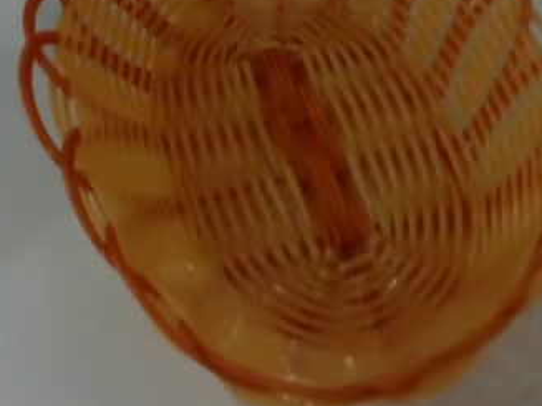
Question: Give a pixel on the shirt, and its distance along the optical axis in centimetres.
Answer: No shirt in view.

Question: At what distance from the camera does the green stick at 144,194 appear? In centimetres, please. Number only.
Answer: No green stick in view.

